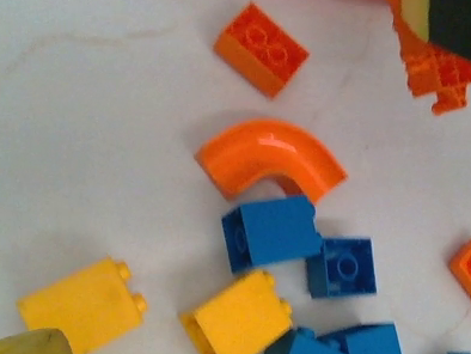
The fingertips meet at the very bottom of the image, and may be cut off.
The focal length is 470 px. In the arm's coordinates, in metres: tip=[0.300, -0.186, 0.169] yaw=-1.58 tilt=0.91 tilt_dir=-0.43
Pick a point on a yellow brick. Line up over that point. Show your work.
Yellow brick: at (239, 319)
Spot straight below the gripper: (154, 352)
Gap right in the picture ≈ 0.031 m
Gap up in the picture ≈ 0.013 m
Picture right, in the arm's axes = (cos(yaw), sin(yaw)) = (cos(-1.58), sin(-1.58)) = (-0.009, -1.000)
Picture up, in the arm's axes = (-sin(yaw), cos(yaw)) = (1.000, -0.009)
Move = gap right · picture right + gap up · picture up = 0.031 · (-0.009, -1.000) + 0.013 · (1.000, -0.009) = (0.013, -0.031) m
Goal = tip + move = (0.300, -0.186) + (0.013, -0.031) = (0.313, -0.217) m
Distance to move = √(0.013² + (-0.031)²) = 0.034 m
Lined up already (within 0.02 m)? 0.034 ≥ 0.02, so no
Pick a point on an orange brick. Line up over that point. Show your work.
Orange brick: at (260, 48)
Spot straight below the gripper: (154, 352)
Gap right in the picture ≈ 0.039 m
Gap up in the picture ≈ 0.166 m
Picture right, in the arm's axes = (cos(yaw), sin(yaw)) = (cos(-1.58), sin(-1.58)) = (-0.009, -1.000)
Picture up, in the arm's axes = (-sin(yaw), cos(yaw)) = (1.000, -0.009)
Move = gap right · picture right + gap up · picture up = 0.039 · (-0.009, -1.000) + 0.166 · (1.000, -0.009) = (0.166, -0.040) m
Goal = tip + move = (0.300, -0.186) + (0.166, -0.040) = (0.466, -0.226) m
Distance to move = √(0.166² + (-0.040)²) = 0.171 m
Lined up already (within 0.02 m)? 0.171 ≥ 0.02, so no
